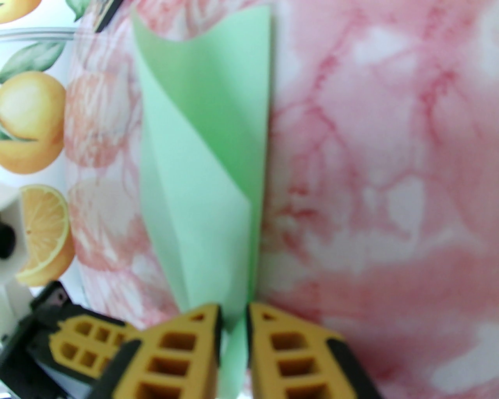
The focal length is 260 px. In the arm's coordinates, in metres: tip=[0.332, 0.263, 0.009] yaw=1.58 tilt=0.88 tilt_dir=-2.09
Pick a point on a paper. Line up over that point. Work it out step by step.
Paper: at (202, 156)
Where the gripper would land: (258, 311)
Gap right in the picture ≈ -0.028 m
Gap up in the picture ≈ 0.061 m
Picture right, in the arm's axes = (cos(yaw), sin(yaw)) = (cos(1.58), sin(1.58)) = (-0.009, 1.000)
Picture up, in the arm's axes = (-sin(yaw), cos(yaw)) = (-1.000, -0.009)
Move = gap right · picture right + gap up · picture up = -0.028 · (-0.009, 1.000) + 0.061 · (-1.000, -0.009) = (-0.061, -0.029) m
Target = tip + move = (0.332, 0.263) + (-0.061, -0.029) = (0.271, 0.234) m
Length of the move = √((-0.061)² + (-0.029)²) = 0.068 m
Lined up before moving (within 0.02 m)? 0.068 ≥ 0.02, so no
